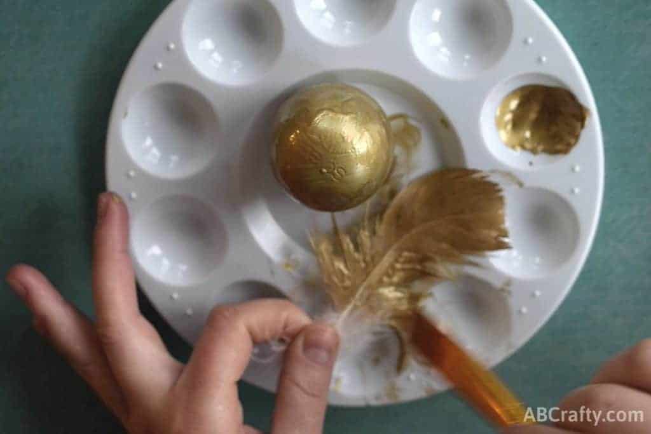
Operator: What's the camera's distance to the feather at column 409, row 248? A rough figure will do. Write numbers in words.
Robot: Thirty-four centimetres
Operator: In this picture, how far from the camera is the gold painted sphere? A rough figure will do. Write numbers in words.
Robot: Thirty centimetres
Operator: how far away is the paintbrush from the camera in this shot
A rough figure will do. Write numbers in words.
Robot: Thirty-four centimetres
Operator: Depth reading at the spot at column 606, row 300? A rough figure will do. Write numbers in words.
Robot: Thirty-six centimetres
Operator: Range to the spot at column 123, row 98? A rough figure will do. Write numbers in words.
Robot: Thirty-four centimetres
